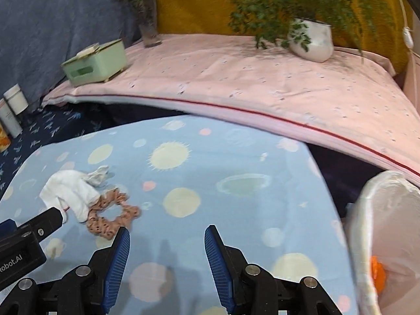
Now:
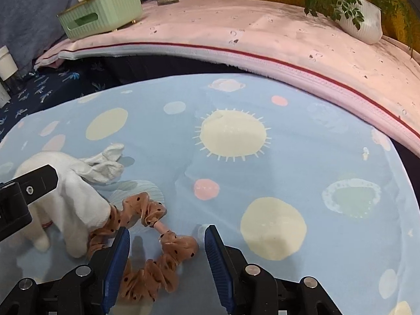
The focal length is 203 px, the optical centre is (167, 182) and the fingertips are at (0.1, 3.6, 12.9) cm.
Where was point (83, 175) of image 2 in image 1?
[87, 180]
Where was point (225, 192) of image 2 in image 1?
[158, 186]
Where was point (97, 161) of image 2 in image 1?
[94, 174]
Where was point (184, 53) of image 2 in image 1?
[149, 103]
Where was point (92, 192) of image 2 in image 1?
[91, 188]
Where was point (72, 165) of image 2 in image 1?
[81, 176]
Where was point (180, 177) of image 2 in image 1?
[137, 180]
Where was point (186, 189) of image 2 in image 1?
[139, 186]
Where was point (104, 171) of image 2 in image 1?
[97, 178]
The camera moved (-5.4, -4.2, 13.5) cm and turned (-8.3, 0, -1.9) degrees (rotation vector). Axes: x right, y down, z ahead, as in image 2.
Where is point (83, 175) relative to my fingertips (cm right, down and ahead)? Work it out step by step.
Same point in image 1: (87, 180)
Lens distortion: small
Corrected for the turn = (87, 180) rotated by (8.3, 0, 1.9) degrees = (87, 148)
Shift in y = 148 - 175 = -27 px
Pixels from centre = 148 - 182 = -34 px
Depth = (focal length * move down - pixels from centre * move ahead) / shift = (203 * (-4.2) - (-34) * 13.5) / (-27) = (-852.6 - (-459)) / (-27) = -393.6 / (-27) = 14.6 cm
Right of the camera: about -6.4 cm
Down from the camera: about -0.5 cm
From the fingertips = (right, down, depth) - fingertips = (-6.4, -0.5, 14.6) - (0.1, 3.6, 12.9) = (-6.5, -4.1, 1.7) cm
Between the fingers? no
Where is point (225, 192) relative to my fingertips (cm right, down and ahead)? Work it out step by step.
Same point in image 1: (158, 186)
Lens distortion: small
Corrected for the turn = (158, 186) rotated by (8.3, 0, 1.9) degrees = (158, 156)
Shift in x = 158 - 225 = -67 px
Pixels from centre = 158 - 167 = -9 px
Depth = (focal length * move right - pixels from centre * move ahead) / shift = (203 * (-5.4) - (-9) * 13.5) / (-67) = (-1096.2 - (-121.5)) / (-67) = -974.7 / (-67) = 14.5 cm
Right of the camera = (x - centre x) * depth / focal length = (225 - 167) * 14.5 / 203 = 4.1 cm
Down from the camera = (y - centre y) * depth / focal length = (192 - 182) * 14.5 / 203 = 0.7 cm
From the fingertips = (right, down, depth) - fingertips = (4.1, 0.7, 14.5) - (0.1, 3.6, 12.9) = (4.0, -2.9, 1.6) cm
Between the fingers? no
